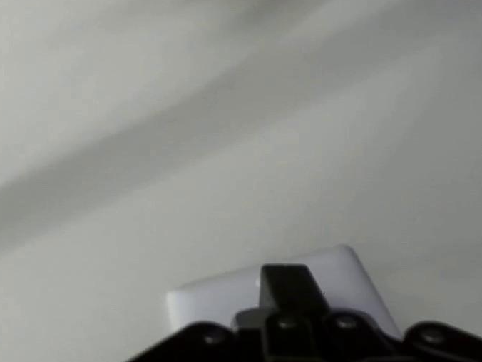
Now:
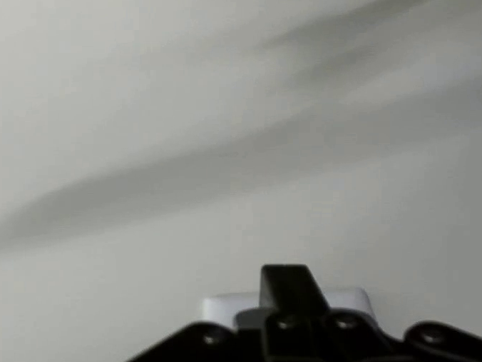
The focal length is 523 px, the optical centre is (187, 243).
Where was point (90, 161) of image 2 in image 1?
[16, 163]
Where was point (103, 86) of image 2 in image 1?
[17, 78]
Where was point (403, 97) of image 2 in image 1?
[350, 22]
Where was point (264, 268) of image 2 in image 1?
on the gripper
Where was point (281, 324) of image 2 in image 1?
on the gripper
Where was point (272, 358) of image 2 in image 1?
on the gripper
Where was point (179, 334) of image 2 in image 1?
on the gripper
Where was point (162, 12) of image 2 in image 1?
out of view
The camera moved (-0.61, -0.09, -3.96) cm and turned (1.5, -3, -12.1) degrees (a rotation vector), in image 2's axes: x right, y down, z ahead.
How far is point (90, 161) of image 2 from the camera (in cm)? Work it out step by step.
In image 1: (16, 163)
Lens distortion: small
Corrected for the turn = (16, 163) rotated by (-1.5, 3, 12.1) degrees = (65, 147)
Shift in x = 65 - 90 = -25 px
Pixels from centre = 65 - 187 = -122 px
Depth = (focal length × move right - pixels from centre × move ahead) / shift = (523 × (-0.61) - (-122) × (-3.96)) / (-25) = (-319.03 - 483.12) / (-25) = -802.15 / (-25) = 32.1 cm
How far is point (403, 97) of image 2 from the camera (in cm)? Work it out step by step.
In image 1: (350, 22)
Lens distortion: small
Corrected for the turn = (350, 22) rotated by (-1.5, 3, 12.1) degrees = (421, 76)
Shift in y = 76 - 97 = -21 px
Pixels from centre = 76 - 243 = -167 px
Depth = (focal length × move down - pixels from centre × move ahead) / shift = (523 × (-0.09) - (-167) × (-3.96)) / (-21) = (-47.07 - 661.32) / (-21) = -708.39 / (-21) = 33.7 cm
